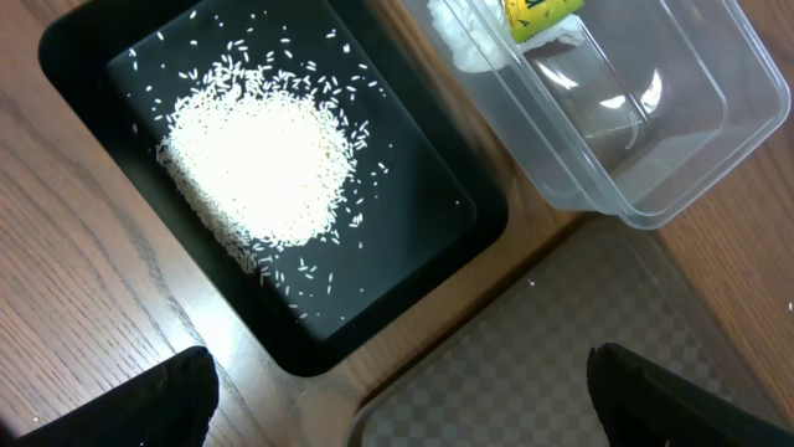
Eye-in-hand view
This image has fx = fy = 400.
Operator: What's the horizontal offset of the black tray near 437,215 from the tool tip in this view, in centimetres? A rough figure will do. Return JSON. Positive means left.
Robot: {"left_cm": -3}
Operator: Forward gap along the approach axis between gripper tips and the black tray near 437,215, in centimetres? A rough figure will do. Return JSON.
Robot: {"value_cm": 21}
